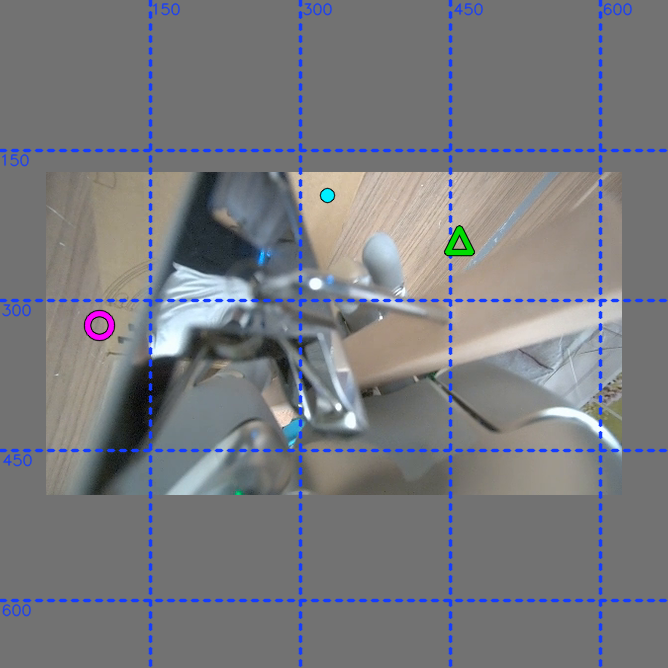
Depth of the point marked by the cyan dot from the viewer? 7 in
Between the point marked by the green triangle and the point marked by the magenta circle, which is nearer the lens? the point marked by the magenta circle
